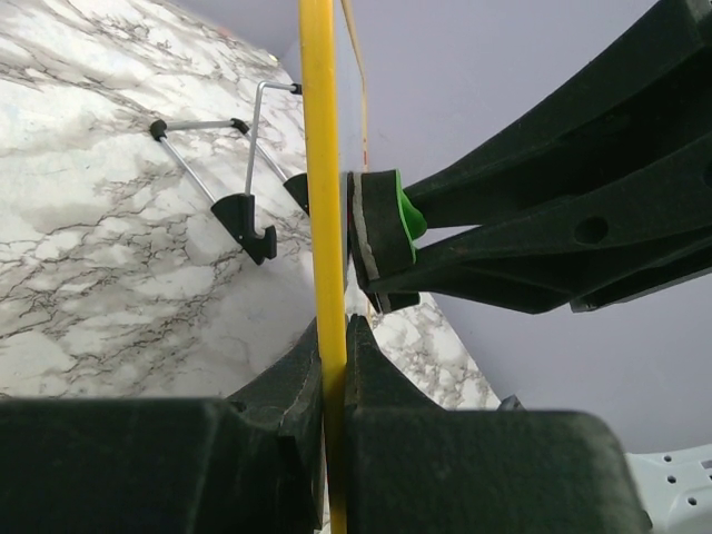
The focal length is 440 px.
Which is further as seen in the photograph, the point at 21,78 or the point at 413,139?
the point at 413,139

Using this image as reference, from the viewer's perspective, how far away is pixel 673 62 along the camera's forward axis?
0.110 meters

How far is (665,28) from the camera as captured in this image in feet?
0.370

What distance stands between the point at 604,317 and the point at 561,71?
1.185ft

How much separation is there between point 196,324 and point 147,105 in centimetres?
24.6

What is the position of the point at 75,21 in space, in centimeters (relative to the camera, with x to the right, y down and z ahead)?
(-27.4, -24.2, 41.6)

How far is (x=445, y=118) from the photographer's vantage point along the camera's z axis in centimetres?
70.1

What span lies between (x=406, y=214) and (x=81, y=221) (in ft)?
0.836

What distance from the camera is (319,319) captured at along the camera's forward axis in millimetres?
96

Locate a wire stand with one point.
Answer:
(239, 167)

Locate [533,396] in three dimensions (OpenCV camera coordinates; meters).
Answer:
(0.281, 0.200, 0.699)

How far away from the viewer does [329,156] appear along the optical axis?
0.085 metres

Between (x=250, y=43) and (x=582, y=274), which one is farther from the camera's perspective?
(x=250, y=43)

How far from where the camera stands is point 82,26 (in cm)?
42.1

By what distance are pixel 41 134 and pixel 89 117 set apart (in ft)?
0.173

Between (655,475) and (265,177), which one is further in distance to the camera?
(265,177)

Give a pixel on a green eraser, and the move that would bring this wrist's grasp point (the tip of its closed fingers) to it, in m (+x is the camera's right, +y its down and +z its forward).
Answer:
[392,228], offset (0.017, -0.033, -0.004)

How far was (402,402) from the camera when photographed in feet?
0.256

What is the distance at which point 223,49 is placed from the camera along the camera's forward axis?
64.2 centimetres
